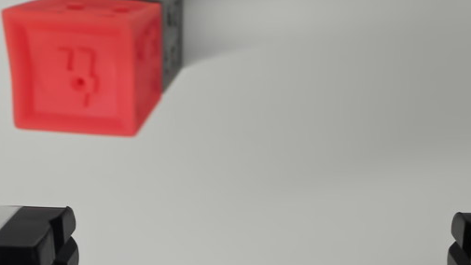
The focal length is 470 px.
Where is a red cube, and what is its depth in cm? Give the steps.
Pixel: (86, 53)
Endpoints: (10, 64), (161, 64)
Apparent size = 161 - 10 = 151 px
Actual size ≈ 7.0 cm
Distance from the camera = focal length · actual size / apparent size = 470 · 7.0 / 151 = 21.8 cm
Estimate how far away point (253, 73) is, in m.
0.311
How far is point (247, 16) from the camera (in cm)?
30.0
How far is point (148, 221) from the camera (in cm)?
34.6
